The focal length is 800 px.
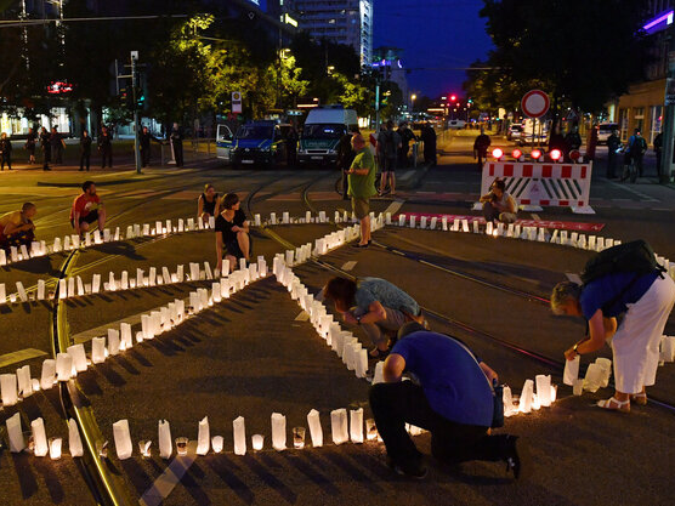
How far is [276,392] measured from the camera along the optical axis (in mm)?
6196

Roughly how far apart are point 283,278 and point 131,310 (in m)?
2.12

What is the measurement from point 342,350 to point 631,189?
65.9 feet

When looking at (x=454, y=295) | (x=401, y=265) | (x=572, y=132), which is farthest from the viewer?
(x=572, y=132)

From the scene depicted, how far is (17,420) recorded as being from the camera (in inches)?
192

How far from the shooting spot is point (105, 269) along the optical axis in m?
11.2

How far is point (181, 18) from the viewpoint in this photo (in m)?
47.1

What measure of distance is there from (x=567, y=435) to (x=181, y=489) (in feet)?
8.63

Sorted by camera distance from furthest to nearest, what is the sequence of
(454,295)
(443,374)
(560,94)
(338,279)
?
1. (560,94)
2. (454,295)
3. (338,279)
4. (443,374)

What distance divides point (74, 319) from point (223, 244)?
361cm

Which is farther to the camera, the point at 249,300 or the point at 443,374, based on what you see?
the point at 249,300

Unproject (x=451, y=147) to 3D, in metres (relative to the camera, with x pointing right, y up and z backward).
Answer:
(8.49, 7.95, -61.14)

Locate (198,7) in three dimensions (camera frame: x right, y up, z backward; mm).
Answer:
(-9302, 16414, -52981)

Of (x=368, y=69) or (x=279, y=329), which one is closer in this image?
(x=279, y=329)

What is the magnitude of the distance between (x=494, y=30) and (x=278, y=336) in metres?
37.7

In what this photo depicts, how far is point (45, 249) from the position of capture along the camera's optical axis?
12.5 metres

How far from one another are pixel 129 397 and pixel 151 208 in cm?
1346

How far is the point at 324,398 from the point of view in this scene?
6.09 meters

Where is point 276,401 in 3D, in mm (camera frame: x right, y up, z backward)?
(-464, -1117, -6017)

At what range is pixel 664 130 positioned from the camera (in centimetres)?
2697

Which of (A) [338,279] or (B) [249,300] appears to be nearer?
(A) [338,279]

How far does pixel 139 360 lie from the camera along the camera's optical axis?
694 centimetres

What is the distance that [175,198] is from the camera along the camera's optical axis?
2132 cm
